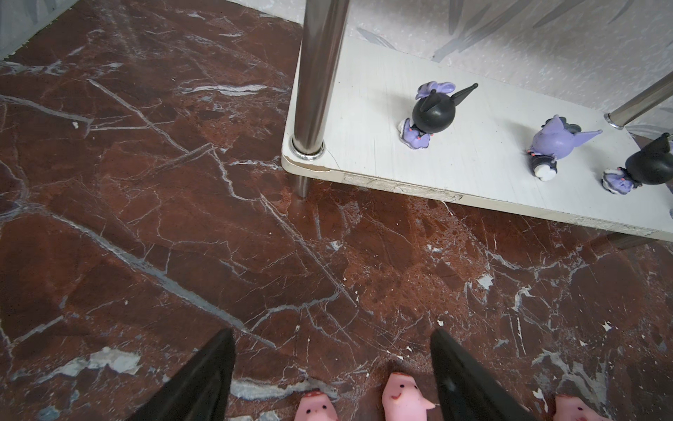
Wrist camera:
Q: What is the remaining forward travel for the fingers to reach the black-and-lilac figurine near <433, 113>, in cm? No need to be exact.
A: about 15 centimetres
Q: Where is the black-and-lilac figurine near <433, 113> left-right relative to the gripper fingers, and how far, in cm? No need to be exact.
A: right by 8 centimetres
Q: I'm the arm. In my wrist camera, how far is the black-and-lilac figurine near <433, 113> above or below where I'm pointing, in cm? No need to be exact.
A: up by 7 centimetres
